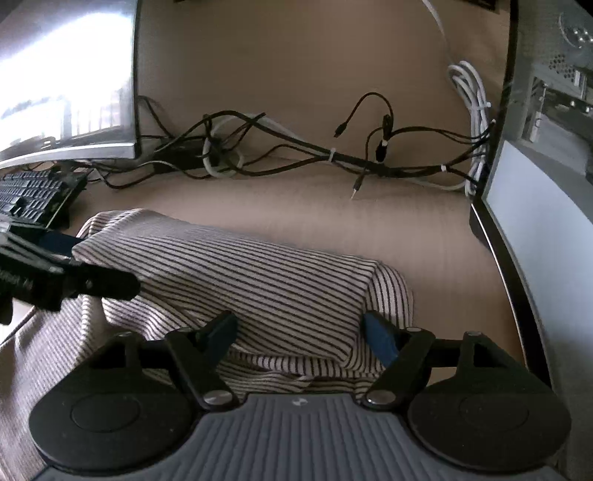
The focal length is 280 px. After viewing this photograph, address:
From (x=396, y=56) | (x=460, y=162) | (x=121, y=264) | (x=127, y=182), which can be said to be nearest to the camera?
(x=121, y=264)

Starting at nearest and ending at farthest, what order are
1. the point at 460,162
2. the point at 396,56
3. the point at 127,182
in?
the point at 396,56
the point at 460,162
the point at 127,182

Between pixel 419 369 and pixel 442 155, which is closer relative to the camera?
pixel 419 369

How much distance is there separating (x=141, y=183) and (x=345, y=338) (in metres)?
0.394

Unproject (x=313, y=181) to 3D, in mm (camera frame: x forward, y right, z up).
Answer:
(366, 18, 95)

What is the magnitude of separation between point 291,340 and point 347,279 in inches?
1.72

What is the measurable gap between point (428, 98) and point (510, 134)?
0.123m

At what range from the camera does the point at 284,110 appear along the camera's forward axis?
366mm

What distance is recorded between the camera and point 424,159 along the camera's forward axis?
0.341m

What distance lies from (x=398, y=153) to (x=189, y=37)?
0.380 m

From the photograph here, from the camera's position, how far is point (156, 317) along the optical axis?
5.95 inches

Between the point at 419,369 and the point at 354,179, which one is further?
the point at 354,179

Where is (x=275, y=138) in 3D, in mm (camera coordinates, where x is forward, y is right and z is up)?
(408, -40, 178)

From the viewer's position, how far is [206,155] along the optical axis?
1.092 ft

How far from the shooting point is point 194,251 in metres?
0.166

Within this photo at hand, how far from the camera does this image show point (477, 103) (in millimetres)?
265

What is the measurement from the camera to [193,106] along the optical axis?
397mm

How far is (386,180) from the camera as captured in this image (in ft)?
1.236

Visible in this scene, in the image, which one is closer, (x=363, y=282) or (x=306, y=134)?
(x=363, y=282)

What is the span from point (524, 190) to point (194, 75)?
0.482m

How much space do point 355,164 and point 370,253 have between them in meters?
0.153

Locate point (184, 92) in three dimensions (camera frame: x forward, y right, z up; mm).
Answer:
(384, -197, 272)

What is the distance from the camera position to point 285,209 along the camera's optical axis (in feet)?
1.039
